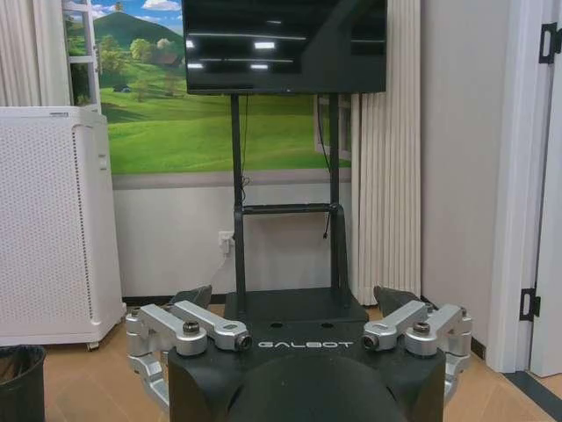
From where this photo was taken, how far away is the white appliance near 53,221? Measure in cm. 141.2 cm
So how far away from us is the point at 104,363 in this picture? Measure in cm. 143.3 cm
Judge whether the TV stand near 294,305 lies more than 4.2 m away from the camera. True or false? false
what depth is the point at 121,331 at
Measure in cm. 158.4 cm
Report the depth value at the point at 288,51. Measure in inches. 63.4 in
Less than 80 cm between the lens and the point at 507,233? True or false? false
